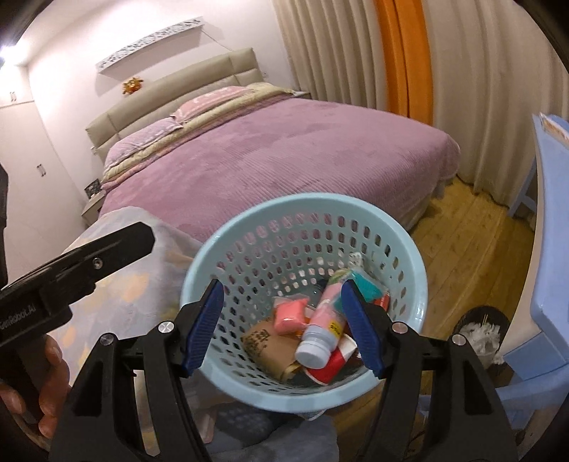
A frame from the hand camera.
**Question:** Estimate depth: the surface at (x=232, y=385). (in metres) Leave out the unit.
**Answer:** 0.149

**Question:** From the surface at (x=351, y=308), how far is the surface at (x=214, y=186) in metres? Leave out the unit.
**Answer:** 0.755

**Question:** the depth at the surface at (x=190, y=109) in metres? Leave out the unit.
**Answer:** 1.438

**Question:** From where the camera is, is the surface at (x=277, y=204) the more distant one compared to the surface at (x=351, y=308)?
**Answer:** Yes

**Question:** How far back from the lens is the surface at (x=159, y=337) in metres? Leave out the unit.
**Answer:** 0.071

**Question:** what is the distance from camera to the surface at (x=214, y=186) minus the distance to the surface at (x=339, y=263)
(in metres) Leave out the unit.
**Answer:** 0.409

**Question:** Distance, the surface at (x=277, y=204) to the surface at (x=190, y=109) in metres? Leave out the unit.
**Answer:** 1.635

